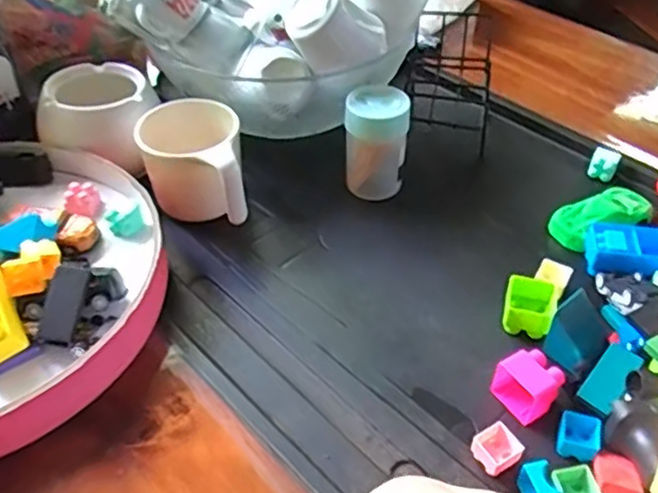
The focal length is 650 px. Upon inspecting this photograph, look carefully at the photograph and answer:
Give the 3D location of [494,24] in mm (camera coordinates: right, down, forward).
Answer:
(190, -254, 746)

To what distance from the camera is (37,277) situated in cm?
40.5

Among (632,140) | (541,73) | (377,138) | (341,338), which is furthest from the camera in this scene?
(541,73)

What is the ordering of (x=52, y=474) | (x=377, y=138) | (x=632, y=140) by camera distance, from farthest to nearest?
(x=632, y=140)
(x=377, y=138)
(x=52, y=474)

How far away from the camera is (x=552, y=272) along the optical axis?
0.457 metres

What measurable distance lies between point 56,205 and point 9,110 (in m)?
0.121

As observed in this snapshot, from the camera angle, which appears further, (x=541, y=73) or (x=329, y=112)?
(x=541, y=73)

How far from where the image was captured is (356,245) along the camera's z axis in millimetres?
510

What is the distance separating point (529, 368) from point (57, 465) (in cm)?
27.0

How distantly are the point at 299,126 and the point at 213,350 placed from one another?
0.696ft

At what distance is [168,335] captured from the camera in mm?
424

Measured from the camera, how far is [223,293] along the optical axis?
1.550ft

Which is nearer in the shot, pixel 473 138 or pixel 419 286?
pixel 419 286

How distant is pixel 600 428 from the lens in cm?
36.8

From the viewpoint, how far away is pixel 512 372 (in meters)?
0.387

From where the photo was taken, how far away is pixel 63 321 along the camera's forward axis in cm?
38.2

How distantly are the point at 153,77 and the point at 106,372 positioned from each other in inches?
13.69

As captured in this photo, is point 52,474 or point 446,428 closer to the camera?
point 52,474

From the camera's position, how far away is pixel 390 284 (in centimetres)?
48.1

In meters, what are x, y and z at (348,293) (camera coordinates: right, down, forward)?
(0.014, 0.033, 0.468)

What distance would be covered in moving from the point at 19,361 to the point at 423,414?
0.240 meters

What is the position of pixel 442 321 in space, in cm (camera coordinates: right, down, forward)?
(7.9, 5.2, 45.3)

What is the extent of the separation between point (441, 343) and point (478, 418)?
2.41 inches
